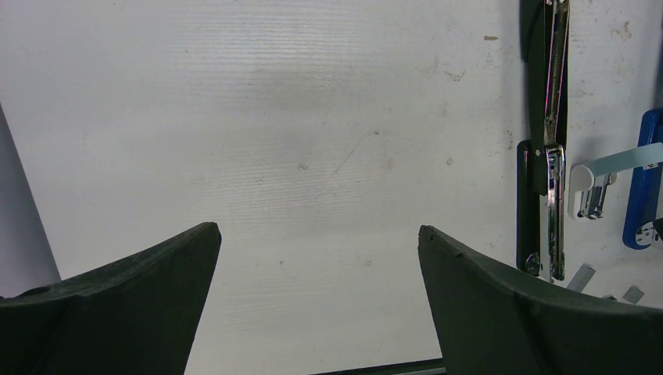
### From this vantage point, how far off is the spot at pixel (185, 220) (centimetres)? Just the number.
30.6

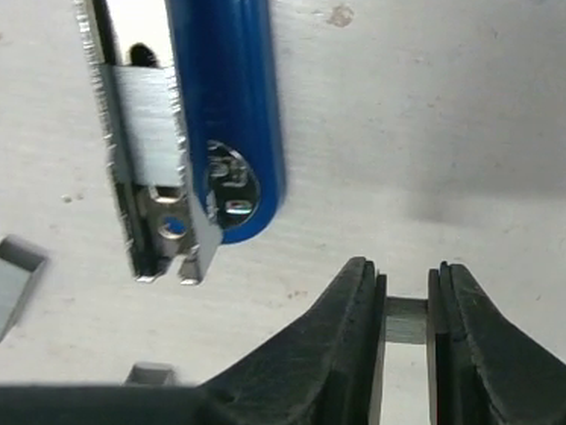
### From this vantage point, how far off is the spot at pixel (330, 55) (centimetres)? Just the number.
15.1

